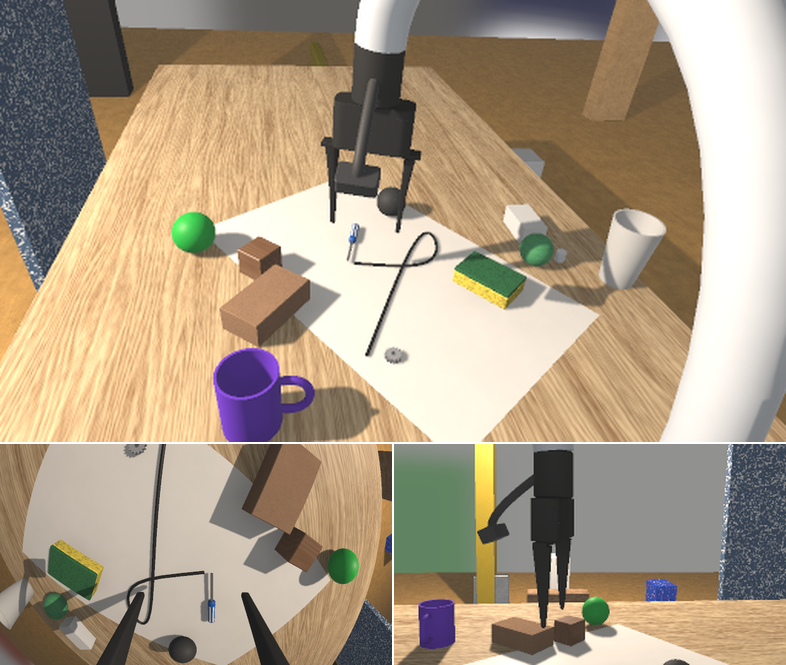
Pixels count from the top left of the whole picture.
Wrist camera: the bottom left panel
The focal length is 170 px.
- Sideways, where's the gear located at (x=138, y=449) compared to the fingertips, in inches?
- left by 3 in
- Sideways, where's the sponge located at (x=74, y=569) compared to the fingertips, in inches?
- left by 7 in
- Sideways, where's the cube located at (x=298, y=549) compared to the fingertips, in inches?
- right by 6 in
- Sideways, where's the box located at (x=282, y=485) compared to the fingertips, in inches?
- right by 4 in
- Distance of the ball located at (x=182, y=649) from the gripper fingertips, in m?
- 0.19 m
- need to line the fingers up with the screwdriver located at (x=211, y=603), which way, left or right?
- right
